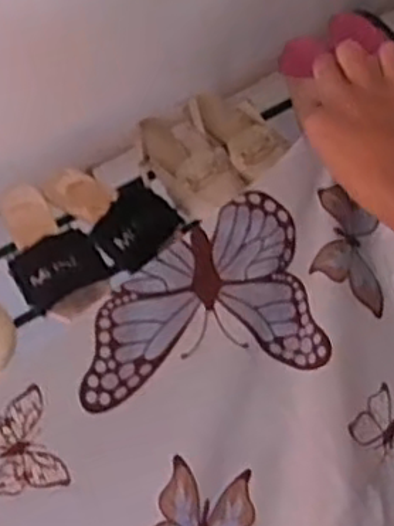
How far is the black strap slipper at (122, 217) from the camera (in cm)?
112.1
